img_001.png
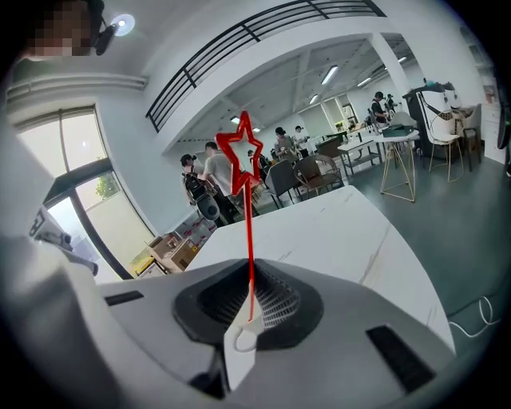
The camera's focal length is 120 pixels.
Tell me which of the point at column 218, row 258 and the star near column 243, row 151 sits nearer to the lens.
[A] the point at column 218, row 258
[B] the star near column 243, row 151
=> [A]
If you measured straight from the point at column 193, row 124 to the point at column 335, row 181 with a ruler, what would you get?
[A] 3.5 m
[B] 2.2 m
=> [A]
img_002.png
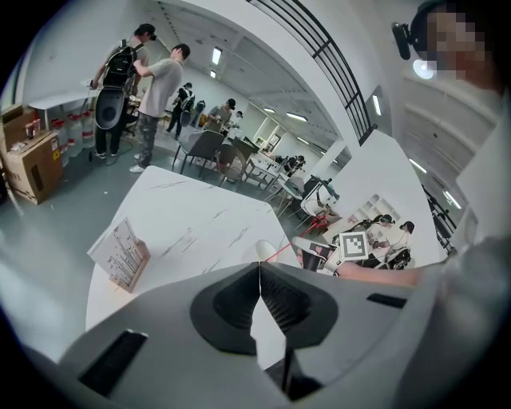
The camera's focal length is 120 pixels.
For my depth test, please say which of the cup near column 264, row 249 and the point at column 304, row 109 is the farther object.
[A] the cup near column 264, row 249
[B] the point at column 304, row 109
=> [B]
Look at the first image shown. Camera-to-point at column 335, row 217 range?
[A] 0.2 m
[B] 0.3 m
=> [B]
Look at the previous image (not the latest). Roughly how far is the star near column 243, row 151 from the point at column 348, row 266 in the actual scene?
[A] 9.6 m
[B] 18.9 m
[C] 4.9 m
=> [C]
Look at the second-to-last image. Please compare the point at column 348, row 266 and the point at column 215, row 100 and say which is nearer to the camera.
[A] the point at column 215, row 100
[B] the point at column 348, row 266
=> [B]
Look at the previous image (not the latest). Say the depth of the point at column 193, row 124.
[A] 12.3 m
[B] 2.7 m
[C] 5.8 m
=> [B]
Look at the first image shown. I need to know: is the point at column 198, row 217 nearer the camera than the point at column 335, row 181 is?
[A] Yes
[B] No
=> [B]
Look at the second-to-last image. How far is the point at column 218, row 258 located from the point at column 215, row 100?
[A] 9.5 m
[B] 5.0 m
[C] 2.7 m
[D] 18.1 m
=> [C]
